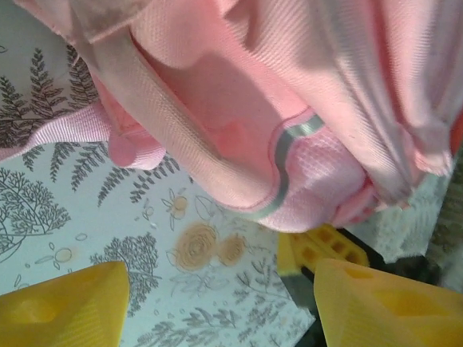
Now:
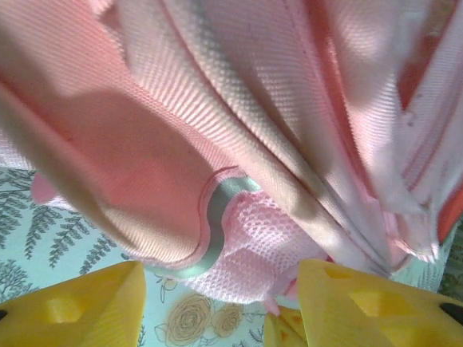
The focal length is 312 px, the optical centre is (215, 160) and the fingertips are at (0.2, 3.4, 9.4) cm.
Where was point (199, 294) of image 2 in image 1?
[205, 225]
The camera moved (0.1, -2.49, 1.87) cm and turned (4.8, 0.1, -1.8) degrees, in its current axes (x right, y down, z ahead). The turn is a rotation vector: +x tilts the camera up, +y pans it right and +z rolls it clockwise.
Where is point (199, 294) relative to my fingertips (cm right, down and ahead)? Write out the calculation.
In image 1: (205, 225)
Lens distortion: small
Without the rotation = (205, 225) rotated by (-4.8, -0.1, 1.8) degrees = (202, 252)
Disparity in y = 252 - 294 = -42 px
Pixels from centre = 252 - 160 = 92 px
Depth = (focal length * move down - pixels from centre * move ahead) / disparity = (312 * (-2.49) - 92 * 1.87) / (-42) = (-776.88 - 172.04) / (-42) = -948.92 / (-42) = 22.6 cm
Right of the camera = (x - centre x) * depth / focal length = (199 - 215) * 22.6 / 312 = -1.2 cm
Down from the camera = (y - centre y) * depth / focal length = (294 - 160) * 22.6 / 312 = 9.7 cm
From the fingertips = (right, down, depth) - fingertips = (-1.2, 9.7, 22.6) - (0.2, 3.4, 9.4) = (-1.4, 6.3, 13.2) cm
Between the fingers? no
